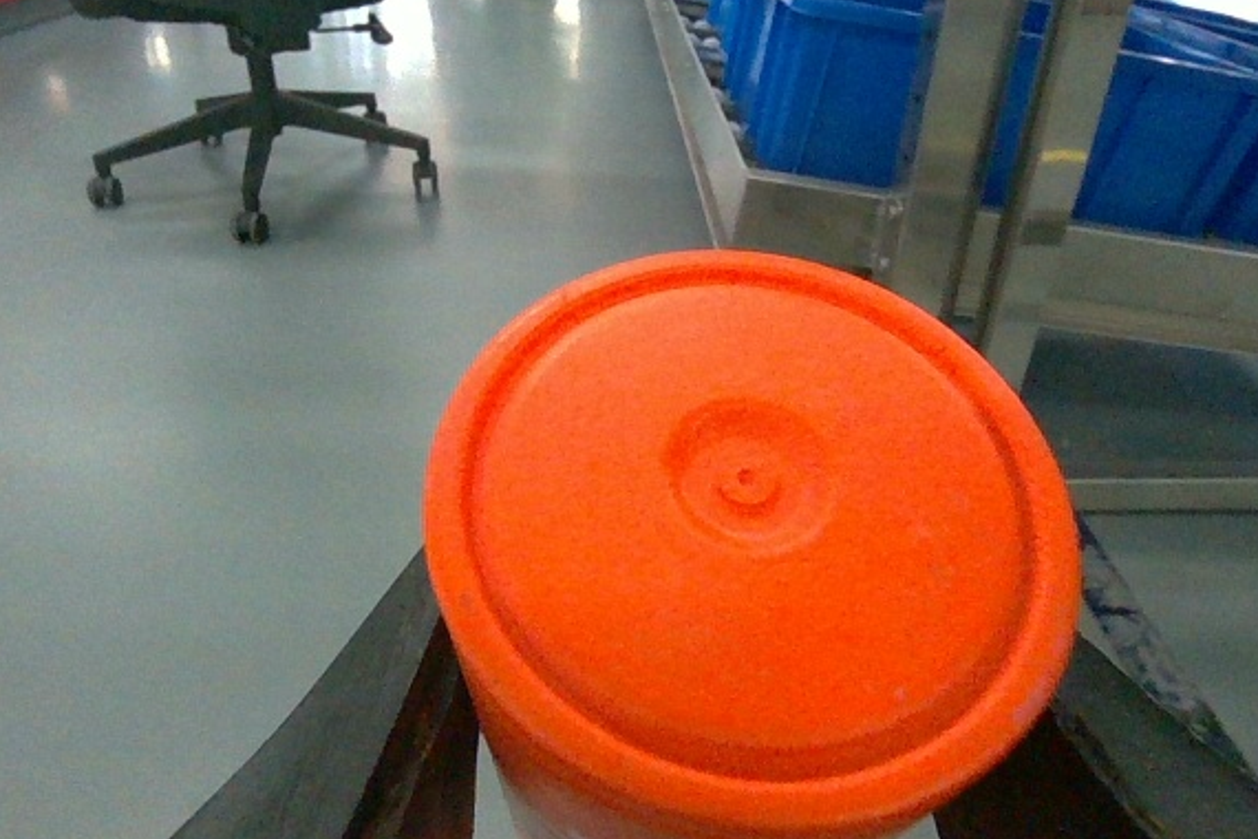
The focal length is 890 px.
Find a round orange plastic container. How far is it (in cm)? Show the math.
Pixel: (753, 544)
Endpoints: (427, 553), (1078, 553)
Span in pixels = 1078 - 427 = 651 px
Physical span ~ 4.7 cm
Distance from the camera = focal length * physical span / span in pixels = 890 * 4.7 / 651 = 6.4 cm
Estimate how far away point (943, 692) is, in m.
0.060
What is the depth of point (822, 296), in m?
0.071
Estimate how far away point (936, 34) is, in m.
0.679
